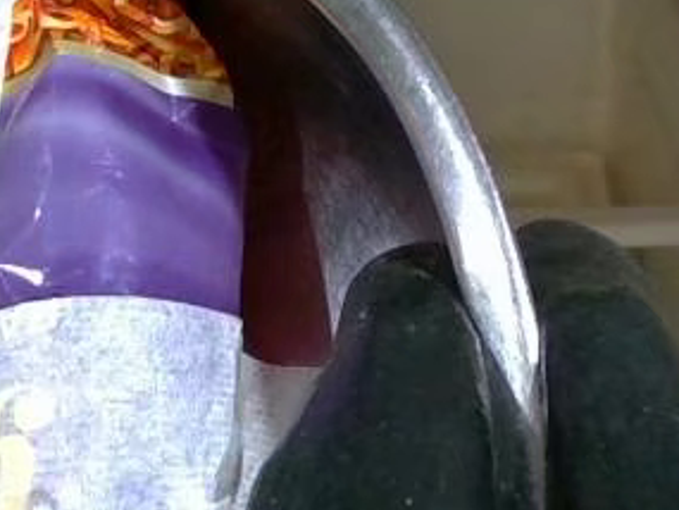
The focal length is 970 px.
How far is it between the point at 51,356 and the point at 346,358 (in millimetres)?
44

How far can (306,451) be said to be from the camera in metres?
0.07

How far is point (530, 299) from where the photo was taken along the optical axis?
0.07 m

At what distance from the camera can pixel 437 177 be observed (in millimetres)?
84

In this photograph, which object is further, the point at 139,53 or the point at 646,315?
the point at 139,53

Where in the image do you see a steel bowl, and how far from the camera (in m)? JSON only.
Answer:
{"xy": [365, 39], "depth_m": 0.096}

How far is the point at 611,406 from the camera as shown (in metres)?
0.07

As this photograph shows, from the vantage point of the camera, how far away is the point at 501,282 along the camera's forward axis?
0.07 m

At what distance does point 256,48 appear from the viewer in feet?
0.43

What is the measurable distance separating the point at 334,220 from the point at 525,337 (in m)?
0.06

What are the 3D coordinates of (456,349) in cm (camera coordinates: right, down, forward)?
(0.9, 0.7, 7.0)

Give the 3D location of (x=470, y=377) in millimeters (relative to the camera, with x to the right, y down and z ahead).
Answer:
(9, 9, 68)

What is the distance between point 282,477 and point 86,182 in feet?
0.19

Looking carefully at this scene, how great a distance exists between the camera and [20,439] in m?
0.10

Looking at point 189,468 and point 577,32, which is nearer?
point 189,468

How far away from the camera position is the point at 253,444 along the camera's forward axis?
0.10 meters

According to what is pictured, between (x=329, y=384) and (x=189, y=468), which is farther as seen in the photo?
(x=189, y=468)

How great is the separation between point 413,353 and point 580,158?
18.87 inches
